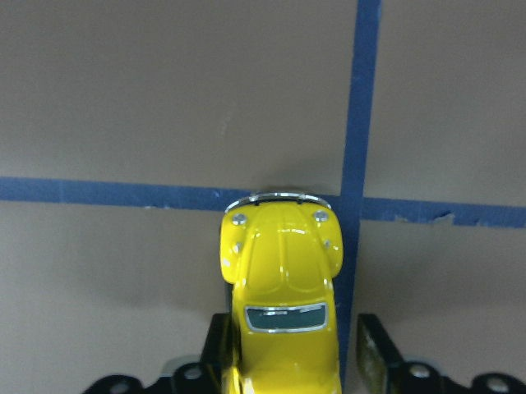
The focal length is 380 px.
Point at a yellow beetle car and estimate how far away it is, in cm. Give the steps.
Pixel: (282, 248)
Opposite edges: (232, 293), (333, 293)
Apparent size = 333 - 232 = 101 px
Actual size ~ 3.6 cm
Depth = focal length * actual size / apparent size = 380 * 3.6 / 101 = 13.5 cm
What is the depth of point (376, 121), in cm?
16.1
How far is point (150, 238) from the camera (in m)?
0.163
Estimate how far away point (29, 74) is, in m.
0.151
